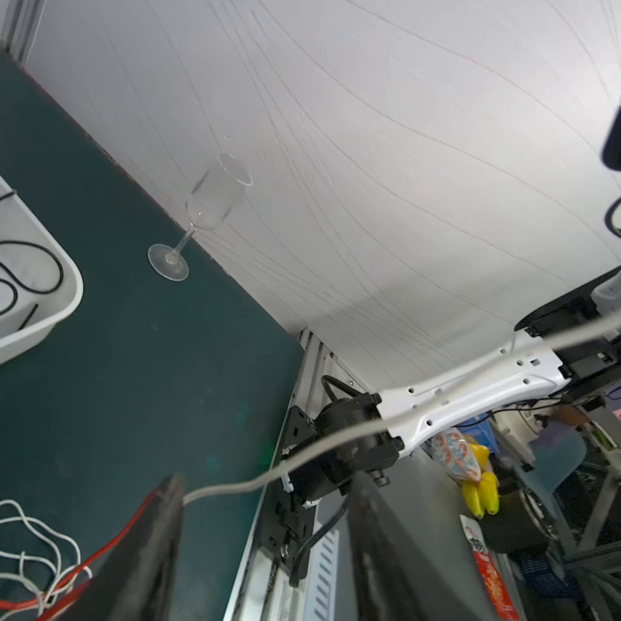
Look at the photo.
**Question:** How far does the TCP still need to travel forward to reach the level of the white bin at 64,300? I need it in metres. A rough figure will do. Tell me briefly.
**Answer:** 0.23 m more.

**Question:** L/R offset to the white bin at 64,300 from the tips? I need it in metres. A rough figure will do. Tell me briefly.
**Answer:** Looks like 0.19 m to the left.

